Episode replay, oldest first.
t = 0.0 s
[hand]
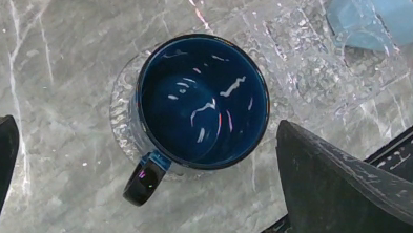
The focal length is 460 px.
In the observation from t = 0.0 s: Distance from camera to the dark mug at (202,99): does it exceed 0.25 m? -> yes
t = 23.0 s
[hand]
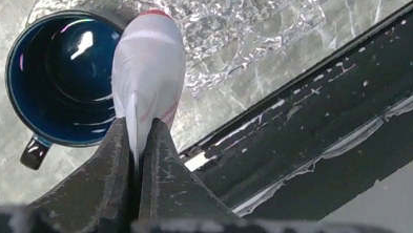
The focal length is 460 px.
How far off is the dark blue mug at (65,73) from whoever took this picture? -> 0.35 m
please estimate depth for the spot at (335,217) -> 0.43 m
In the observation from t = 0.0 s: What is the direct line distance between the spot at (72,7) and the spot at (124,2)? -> 0.04 m
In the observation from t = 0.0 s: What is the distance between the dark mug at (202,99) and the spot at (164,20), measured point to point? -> 0.08 m
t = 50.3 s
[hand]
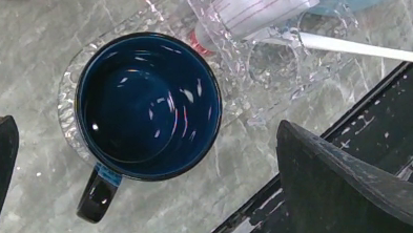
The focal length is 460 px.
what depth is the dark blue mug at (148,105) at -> 0.34 m
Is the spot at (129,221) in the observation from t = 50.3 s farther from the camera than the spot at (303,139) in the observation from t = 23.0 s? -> no
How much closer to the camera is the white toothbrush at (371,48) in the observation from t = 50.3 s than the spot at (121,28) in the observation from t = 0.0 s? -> 0.07 m
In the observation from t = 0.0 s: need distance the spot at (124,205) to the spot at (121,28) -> 0.15 m
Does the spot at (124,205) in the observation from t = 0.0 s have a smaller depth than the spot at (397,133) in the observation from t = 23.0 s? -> yes
